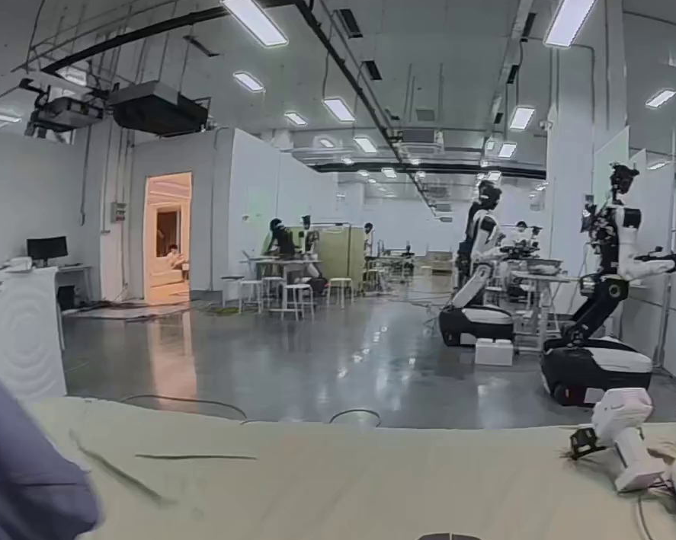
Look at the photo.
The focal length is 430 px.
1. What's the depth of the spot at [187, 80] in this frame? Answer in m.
6.73
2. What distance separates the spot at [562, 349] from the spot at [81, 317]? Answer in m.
6.24
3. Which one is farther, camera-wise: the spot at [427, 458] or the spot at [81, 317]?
spot at [81, 317]
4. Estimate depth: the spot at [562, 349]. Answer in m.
2.27
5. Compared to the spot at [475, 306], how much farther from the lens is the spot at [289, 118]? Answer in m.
3.66
